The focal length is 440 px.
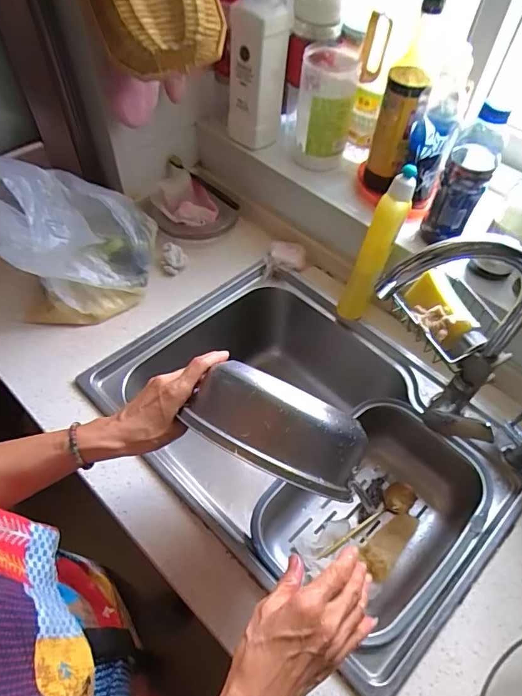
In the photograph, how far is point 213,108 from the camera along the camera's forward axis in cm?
94.3

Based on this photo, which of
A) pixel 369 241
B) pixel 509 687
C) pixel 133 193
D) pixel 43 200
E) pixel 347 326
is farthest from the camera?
pixel 133 193

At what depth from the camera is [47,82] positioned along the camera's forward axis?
0.895m

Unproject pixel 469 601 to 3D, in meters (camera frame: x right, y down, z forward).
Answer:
(0.268, 0.327, 0.523)

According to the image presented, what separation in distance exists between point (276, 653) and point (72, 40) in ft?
3.080

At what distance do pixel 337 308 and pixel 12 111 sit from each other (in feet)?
2.455

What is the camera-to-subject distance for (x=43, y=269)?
0.731 meters

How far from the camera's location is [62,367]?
730mm

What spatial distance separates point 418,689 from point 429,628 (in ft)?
0.218

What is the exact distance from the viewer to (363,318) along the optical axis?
0.818 m

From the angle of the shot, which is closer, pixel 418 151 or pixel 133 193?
pixel 418 151

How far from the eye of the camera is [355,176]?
0.876 metres

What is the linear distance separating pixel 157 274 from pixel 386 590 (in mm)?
694

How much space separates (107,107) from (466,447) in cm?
82.8

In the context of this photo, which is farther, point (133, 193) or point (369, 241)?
point (133, 193)

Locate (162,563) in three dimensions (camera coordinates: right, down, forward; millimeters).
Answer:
(-129, 284, 545)

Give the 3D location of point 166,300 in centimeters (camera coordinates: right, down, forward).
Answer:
(-17.4, -8.2, 82.6)

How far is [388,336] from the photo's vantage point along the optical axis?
79.6cm

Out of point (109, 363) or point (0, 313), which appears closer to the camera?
point (109, 363)

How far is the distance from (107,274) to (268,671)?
667 mm

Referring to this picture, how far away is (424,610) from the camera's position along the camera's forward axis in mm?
514

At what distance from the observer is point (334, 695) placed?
457mm

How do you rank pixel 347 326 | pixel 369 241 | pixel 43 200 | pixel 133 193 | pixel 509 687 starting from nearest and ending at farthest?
pixel 509 687 < pixel 43 200 < pixel 369 241 < pixel 347 326 < pixel 133 193
